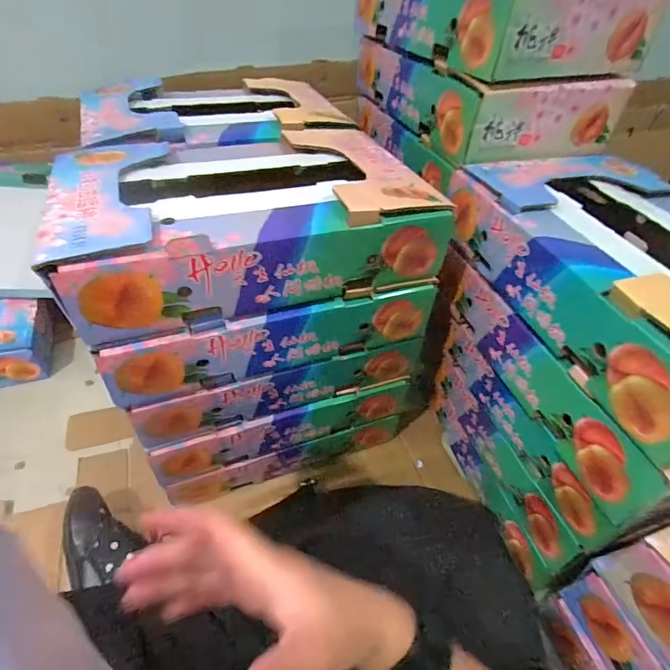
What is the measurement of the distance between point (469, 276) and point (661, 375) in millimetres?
275

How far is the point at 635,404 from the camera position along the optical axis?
0.361 meters

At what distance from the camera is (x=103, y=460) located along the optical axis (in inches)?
28.59

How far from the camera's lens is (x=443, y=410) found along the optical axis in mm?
805

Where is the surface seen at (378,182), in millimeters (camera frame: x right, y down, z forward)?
(50, -175, 480)

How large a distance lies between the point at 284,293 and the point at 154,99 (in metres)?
0.468

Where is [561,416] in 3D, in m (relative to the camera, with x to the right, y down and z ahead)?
(0.251, 0.090, 0.465)

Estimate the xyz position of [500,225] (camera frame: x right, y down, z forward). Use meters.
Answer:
(0.192, -0.127, 0.485)

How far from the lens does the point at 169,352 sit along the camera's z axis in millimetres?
434

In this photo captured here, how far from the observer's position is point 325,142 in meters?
0.543

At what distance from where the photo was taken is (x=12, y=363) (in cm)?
81.3

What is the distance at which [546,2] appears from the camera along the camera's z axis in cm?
45.1

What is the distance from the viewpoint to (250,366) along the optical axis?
498 millimetres

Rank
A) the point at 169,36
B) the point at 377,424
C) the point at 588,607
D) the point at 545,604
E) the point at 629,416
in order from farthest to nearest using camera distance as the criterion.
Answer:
1. the point at 169,36
2. the point at 377,424
3. the point at 545,604
4. the point at 588,607
5. the point at 629,416

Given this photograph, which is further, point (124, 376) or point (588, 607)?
point (588, 607)

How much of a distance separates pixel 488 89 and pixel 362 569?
68.0cm

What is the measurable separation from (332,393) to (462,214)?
1.010 ft

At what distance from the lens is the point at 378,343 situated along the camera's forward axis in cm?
57.0

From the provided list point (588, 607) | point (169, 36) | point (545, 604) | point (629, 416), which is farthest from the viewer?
point (169, 36)

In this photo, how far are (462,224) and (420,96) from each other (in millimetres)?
226

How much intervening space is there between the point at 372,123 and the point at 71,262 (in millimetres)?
641

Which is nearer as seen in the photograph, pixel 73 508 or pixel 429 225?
pixel 429 225

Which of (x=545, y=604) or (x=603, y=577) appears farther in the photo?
(x=545, y=604)
